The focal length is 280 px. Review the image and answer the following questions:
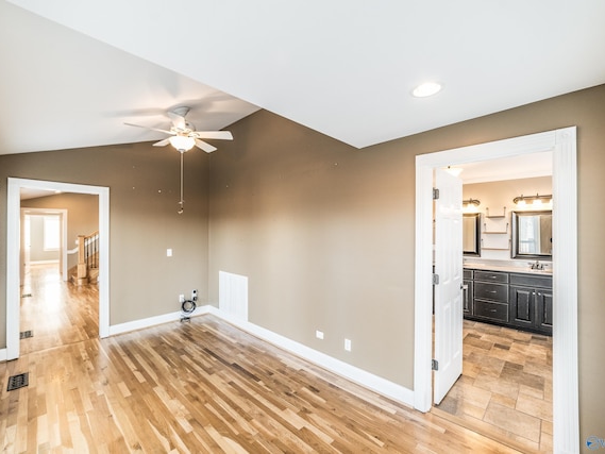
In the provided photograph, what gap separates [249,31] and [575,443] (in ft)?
9.69

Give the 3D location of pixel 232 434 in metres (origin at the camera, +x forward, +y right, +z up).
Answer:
(2.15, -0.55, -1.61)

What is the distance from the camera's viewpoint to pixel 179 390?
2709mm

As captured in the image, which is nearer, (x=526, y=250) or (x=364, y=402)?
(x=364, y=402)

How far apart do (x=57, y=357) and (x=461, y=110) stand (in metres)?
4.97

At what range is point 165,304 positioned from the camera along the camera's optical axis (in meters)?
4.64

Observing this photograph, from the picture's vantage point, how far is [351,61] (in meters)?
1.39

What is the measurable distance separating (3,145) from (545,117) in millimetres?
4935

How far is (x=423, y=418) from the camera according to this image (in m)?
2.37

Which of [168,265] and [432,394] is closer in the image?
[432,394]

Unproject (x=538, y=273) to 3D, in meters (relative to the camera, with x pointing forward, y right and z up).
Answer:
(4.25, 3.51, -0.70)

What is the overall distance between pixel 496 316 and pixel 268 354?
12.2ft

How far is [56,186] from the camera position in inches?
142

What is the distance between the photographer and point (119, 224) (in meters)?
4.17

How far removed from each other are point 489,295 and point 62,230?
11.1 m

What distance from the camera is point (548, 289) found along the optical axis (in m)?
4.16

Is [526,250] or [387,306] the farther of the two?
[526,250]

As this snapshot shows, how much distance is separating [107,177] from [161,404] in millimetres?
3255

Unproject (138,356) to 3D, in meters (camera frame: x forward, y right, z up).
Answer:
(3.40, -2.04, -1.62)

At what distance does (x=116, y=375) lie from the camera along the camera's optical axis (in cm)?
295

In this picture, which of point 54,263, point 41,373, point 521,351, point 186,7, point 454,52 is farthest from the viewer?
point 54,263

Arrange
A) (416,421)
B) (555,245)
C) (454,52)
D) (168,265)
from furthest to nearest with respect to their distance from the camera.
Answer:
(168,265), (416,421), (555,245), (454,52)

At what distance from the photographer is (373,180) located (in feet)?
9.12
